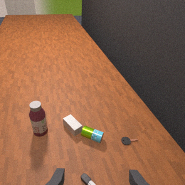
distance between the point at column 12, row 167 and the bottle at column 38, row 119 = 134 millimetres
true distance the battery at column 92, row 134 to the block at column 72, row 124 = 67 millimetres
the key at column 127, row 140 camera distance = 486 millimetres
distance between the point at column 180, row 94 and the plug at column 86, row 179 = 455 millimetres
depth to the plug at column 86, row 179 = 379 millimetres
